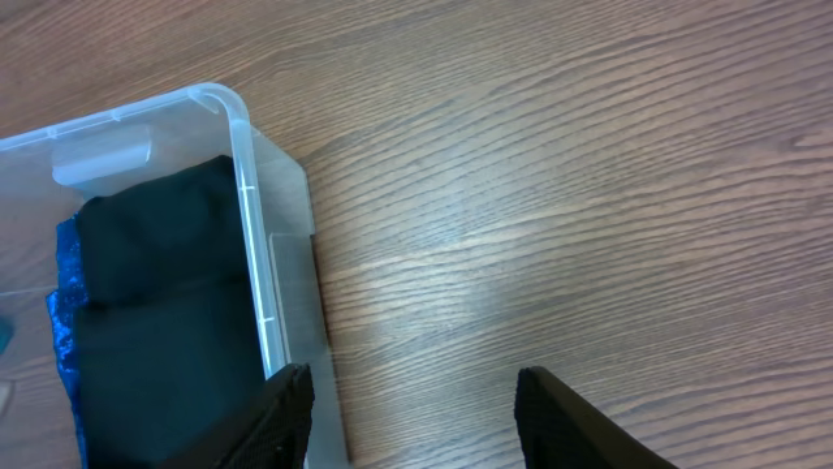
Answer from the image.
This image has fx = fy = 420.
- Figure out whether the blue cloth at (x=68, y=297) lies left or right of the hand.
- left
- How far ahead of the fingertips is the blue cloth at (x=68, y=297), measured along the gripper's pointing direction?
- 9.1in in the pointing direction.
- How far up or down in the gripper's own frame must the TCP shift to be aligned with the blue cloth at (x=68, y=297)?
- Move the gripper 5.1in down.
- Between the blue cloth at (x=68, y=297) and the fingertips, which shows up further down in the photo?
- The fingertips are further down in the photo.
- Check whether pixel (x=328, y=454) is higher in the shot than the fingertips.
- No.
